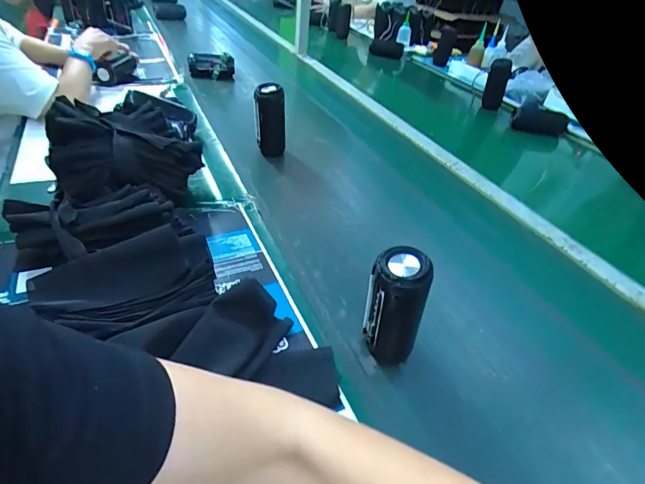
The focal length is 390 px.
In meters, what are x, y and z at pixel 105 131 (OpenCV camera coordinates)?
(-0.313, -0.159, 0.563)

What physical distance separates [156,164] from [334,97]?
0.944 metres

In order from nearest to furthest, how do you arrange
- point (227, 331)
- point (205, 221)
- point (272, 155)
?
point (227, 331) < point (205, 221) < point (272, 155)

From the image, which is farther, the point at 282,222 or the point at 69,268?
the point at 282,222

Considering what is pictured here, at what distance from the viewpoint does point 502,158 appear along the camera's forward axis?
4.332ft

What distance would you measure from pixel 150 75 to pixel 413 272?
895mm

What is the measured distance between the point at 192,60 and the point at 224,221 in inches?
25.31

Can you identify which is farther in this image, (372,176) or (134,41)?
(134,41)

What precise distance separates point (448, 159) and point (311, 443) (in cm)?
81.8

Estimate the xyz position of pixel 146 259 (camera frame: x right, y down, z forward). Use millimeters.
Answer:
(-216, 22, 479)

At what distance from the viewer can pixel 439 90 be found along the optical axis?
5.161 feet

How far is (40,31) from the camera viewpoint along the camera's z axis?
1074 mm

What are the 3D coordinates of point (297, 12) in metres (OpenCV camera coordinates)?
(-0.084, -0.770, 1.305)

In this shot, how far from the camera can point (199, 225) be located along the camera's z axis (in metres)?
0.632

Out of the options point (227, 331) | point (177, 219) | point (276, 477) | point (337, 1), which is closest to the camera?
point (276, 477)

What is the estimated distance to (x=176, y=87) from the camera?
1003mm

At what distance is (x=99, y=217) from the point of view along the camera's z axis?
0.492m

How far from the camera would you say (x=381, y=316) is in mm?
432

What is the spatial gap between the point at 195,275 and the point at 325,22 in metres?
1.515

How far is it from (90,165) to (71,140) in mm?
50

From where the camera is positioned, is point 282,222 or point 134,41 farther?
point 134,41

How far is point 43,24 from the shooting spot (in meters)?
1.042

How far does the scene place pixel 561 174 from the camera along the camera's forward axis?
1210 mm
